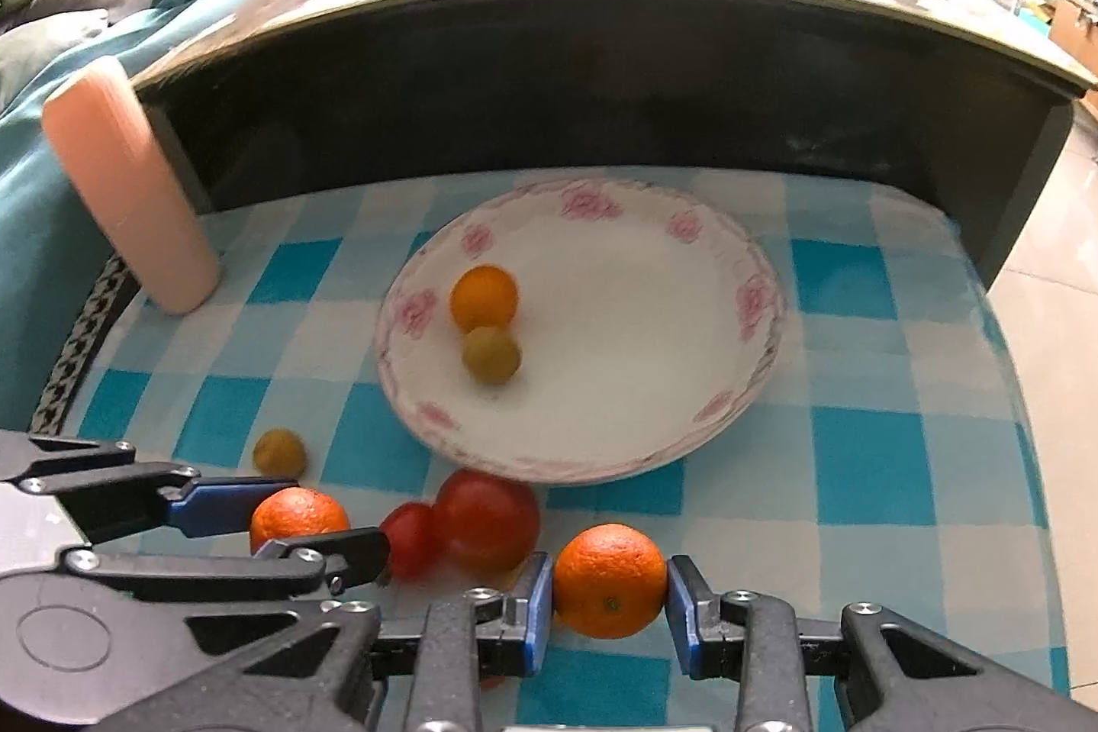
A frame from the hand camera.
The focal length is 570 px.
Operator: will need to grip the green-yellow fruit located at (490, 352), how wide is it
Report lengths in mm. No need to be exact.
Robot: 25
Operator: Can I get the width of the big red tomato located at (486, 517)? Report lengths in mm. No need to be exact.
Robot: 41
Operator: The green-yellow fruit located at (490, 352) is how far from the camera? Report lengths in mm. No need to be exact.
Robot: 243
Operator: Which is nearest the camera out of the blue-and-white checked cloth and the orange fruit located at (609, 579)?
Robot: orange fruit
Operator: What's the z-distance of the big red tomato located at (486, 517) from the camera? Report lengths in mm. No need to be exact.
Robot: 199
